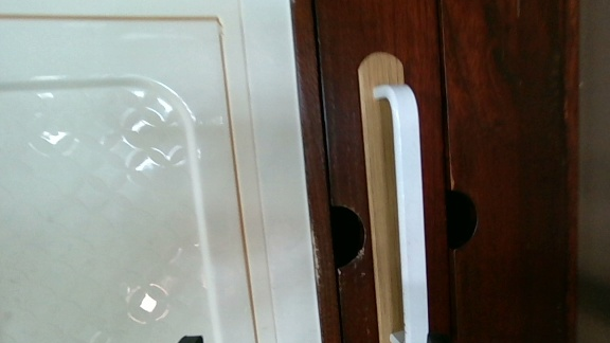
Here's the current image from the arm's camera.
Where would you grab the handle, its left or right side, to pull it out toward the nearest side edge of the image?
right

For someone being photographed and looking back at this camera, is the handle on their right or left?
left

